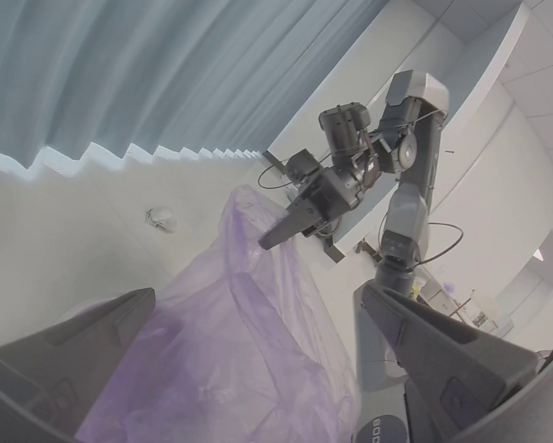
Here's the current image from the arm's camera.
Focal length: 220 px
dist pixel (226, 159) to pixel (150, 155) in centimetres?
roughly 81.5 cm
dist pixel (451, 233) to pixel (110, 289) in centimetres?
roughly 310.2 cm
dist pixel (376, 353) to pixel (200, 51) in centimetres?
roughly 103.4 cm
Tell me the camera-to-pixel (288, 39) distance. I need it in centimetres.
100.8 cm or so.
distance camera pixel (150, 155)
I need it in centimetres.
Looks like 95.0 cm.
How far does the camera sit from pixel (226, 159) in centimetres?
That's 171.3 cm.
